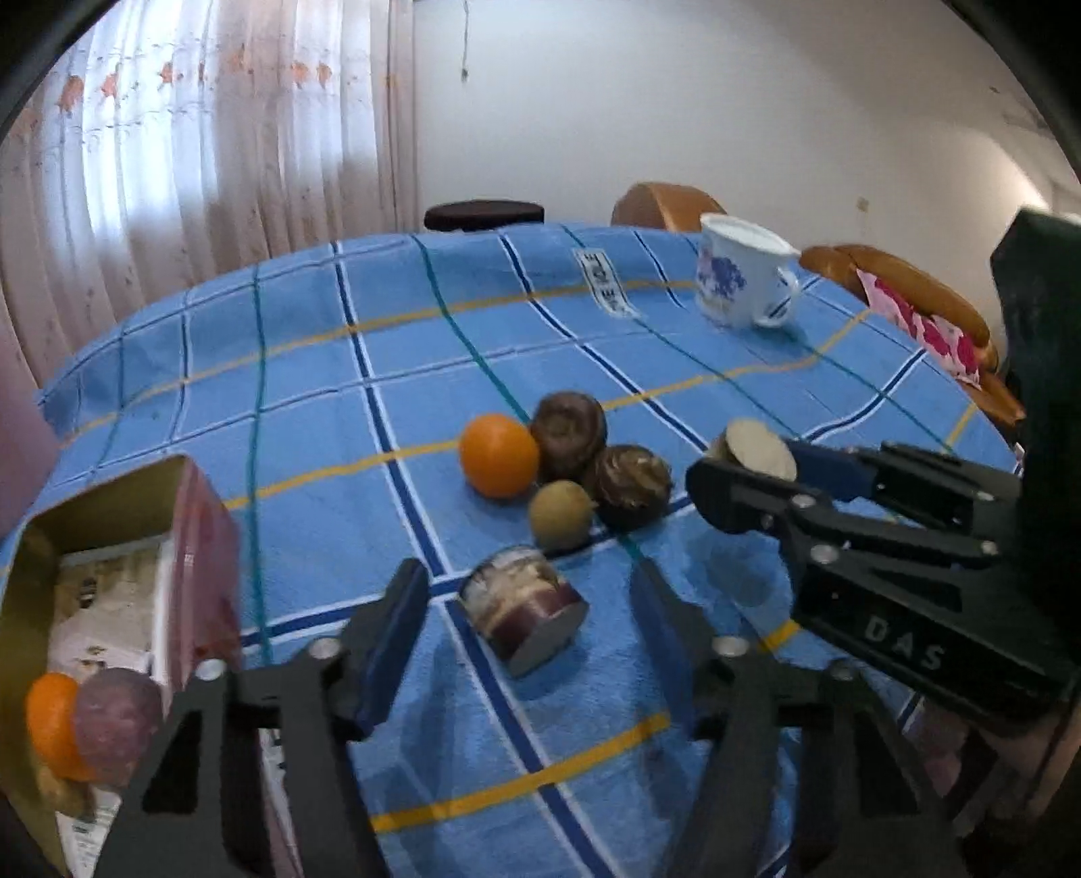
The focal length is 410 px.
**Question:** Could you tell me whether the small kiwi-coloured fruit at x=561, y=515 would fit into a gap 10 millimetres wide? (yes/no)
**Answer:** no

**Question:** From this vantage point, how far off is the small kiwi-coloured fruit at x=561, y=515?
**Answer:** 15.7 centimetres

